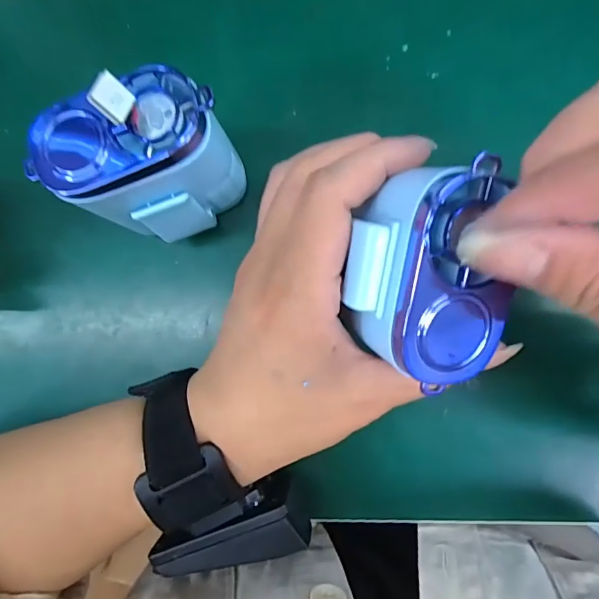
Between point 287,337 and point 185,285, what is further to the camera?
point 185,285

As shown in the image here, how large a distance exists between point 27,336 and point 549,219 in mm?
256

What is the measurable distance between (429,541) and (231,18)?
29.0cm

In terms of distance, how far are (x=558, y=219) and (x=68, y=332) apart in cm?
23.6

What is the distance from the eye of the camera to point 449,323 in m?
0.141

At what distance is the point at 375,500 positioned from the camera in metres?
0.230

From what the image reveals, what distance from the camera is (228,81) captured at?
0.801 feet

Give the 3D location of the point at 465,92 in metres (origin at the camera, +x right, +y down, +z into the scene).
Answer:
(0.087, -0.108, 0.235)

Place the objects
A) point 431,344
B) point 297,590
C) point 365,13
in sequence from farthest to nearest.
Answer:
point 365,13 > point 297,590 > point 431,344

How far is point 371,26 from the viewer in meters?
0.242

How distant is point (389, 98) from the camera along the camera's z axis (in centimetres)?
23.9

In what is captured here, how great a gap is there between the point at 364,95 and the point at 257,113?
0.191ft

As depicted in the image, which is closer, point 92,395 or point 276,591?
point 276,591

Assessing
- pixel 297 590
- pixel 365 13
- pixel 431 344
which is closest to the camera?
pixel 431 344

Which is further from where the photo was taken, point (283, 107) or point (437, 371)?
point (283, 107)

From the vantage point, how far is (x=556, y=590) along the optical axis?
0.615 feet

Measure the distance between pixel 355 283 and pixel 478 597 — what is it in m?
0.141

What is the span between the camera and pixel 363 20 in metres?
0.243

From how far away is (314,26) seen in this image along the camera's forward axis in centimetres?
24.7

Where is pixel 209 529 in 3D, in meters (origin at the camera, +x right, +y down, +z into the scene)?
(-0.039, 0.100, 0.198)

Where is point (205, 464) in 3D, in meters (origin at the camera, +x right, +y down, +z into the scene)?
(-0.035, 0.062, 0.171)

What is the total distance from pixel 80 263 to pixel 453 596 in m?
0.242

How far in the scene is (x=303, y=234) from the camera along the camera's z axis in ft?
0.482
